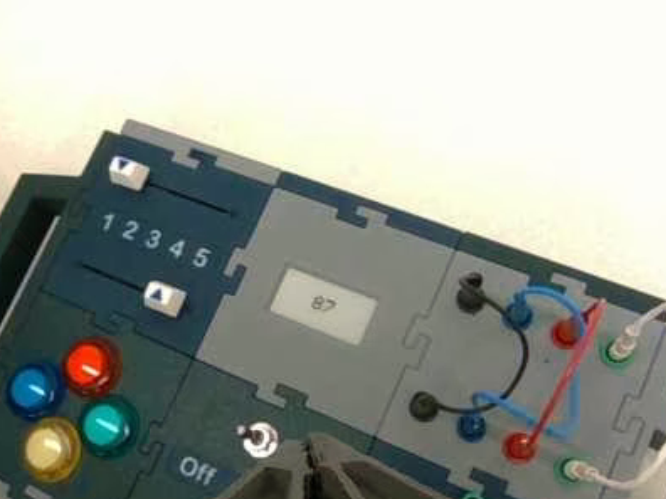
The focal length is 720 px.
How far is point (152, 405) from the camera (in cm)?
36.9
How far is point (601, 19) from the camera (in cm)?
46.1
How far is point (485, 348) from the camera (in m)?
0.339
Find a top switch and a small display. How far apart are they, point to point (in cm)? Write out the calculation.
Top switch: at (130, 172), depth ≈ 38.8 cm
Small display: at (317, 303), depth ≈ 36.3 cm
Offset in the image plane ≈ 12.3 cm
Depth offset = 38.8 - 36.3 = 2.5 cm
Straight-line distance = √(offset in the image plane² + depth offset²) = √(12.3² + 2.5²) = 12.6 cm
